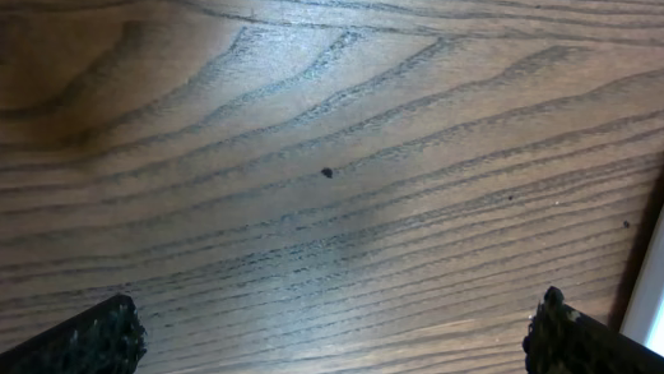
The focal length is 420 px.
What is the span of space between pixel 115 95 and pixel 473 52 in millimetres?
115

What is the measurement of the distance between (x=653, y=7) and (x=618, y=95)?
0.115ft

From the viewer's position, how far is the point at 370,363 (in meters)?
0.178

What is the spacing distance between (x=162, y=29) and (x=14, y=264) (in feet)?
0.272

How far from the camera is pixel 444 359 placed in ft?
0.623

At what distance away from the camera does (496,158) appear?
16.0cm

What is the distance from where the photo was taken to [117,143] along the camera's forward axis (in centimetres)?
12.2

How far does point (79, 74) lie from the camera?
113 millimetres

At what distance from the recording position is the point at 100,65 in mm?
114

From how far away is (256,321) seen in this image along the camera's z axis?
0.510 ft

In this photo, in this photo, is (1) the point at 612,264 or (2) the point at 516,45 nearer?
(2) the point at 516,45

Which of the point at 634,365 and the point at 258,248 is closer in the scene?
the point at 634,365

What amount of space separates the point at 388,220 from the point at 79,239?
10.2cm

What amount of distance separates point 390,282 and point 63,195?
11.7 centimetres

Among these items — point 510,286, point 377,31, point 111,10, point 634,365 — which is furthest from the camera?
point 510,286

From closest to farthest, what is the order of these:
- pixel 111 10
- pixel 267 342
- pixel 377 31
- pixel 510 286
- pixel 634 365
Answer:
1. pixel 634 365
2. pixel 111 10
3. pixel 377 31
4. pixel 267 342
5. pixel 510 286

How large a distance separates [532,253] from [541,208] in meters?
0.022

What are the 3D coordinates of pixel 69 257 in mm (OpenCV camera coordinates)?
(-81, 22, 130)

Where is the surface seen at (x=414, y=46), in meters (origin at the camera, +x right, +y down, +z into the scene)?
(0.028, -0.047, 0.135)

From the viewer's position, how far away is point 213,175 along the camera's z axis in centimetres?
13.3

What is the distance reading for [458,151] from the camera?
154 mm

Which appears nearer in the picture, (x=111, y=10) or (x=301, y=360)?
(x=111, y=10)

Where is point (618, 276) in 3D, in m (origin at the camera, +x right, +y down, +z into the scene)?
(0.145, 0.045, 0.205)
